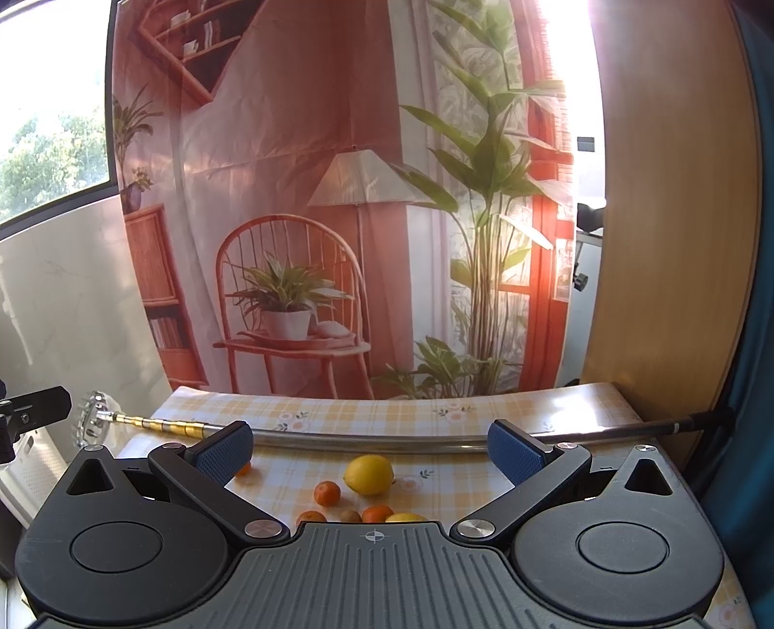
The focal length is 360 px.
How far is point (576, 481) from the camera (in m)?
0.073
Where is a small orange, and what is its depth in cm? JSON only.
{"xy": [375, 514], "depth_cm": 38.1}
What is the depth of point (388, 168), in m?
0.712
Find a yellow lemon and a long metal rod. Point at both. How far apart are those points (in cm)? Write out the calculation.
Yellow lemon: at (369, 472), depth ~ 42.9 cm
Long metal rod: at (310, 442), depth ~ 52.4 cm
Offset in the image plane ~ 9.0 cm
Depth offset = 52.4 - 42.9 = 9.5 cm
Total distance = sqrt(offset in the image plane**2 + depth offset**2) = sqrt(9.0**2 + 9.5**2) = 13.1 cm
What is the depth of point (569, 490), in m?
0.072
